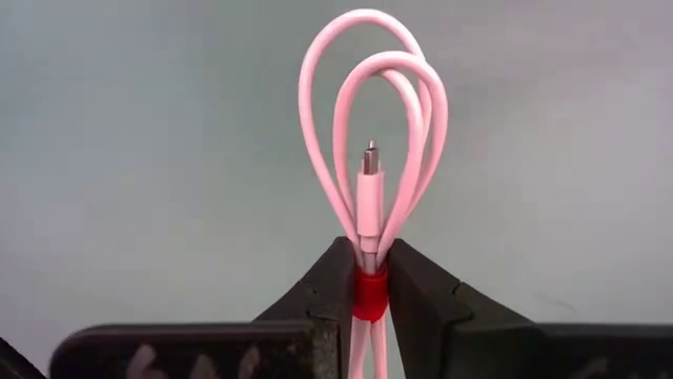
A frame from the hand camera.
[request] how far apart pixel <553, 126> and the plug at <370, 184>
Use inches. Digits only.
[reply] 5.8
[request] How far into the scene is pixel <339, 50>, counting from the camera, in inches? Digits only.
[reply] 6.1
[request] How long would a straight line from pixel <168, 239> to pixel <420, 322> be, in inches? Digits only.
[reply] 5.9
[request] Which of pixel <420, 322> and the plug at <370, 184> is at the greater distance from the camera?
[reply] plug at <370, 184>
